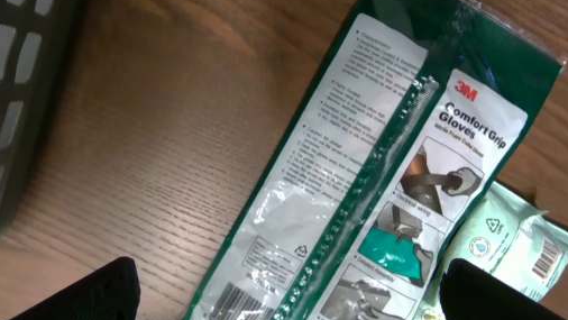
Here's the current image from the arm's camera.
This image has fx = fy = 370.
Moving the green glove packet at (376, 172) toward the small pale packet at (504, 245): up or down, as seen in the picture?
down
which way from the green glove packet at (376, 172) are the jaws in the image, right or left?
left
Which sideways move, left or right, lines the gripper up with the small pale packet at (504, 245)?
right
